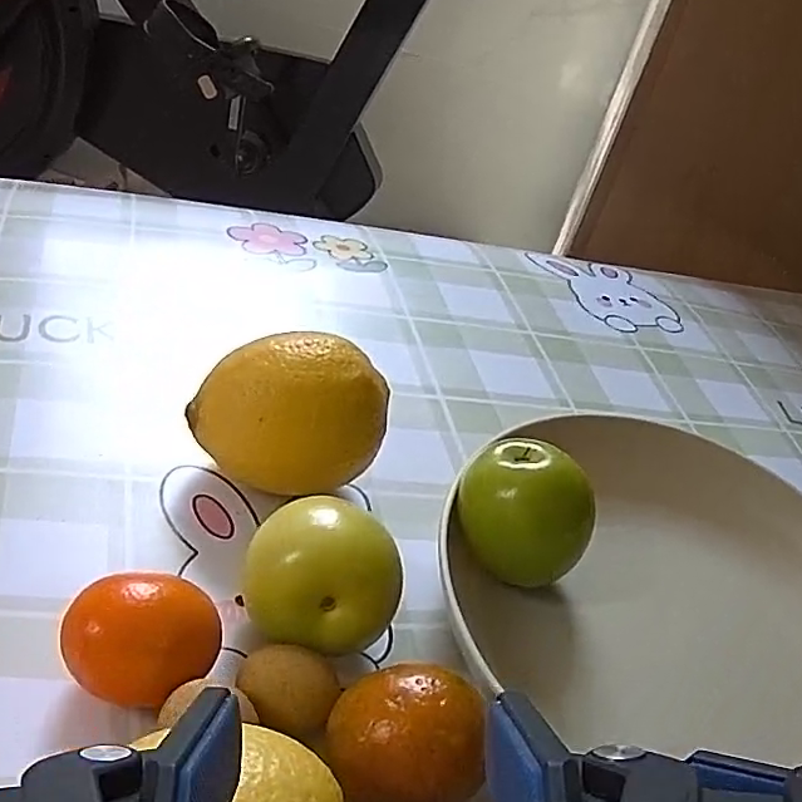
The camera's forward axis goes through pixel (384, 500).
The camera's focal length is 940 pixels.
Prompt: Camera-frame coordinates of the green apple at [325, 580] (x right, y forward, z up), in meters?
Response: (-0.009, 0.250, -0.024)

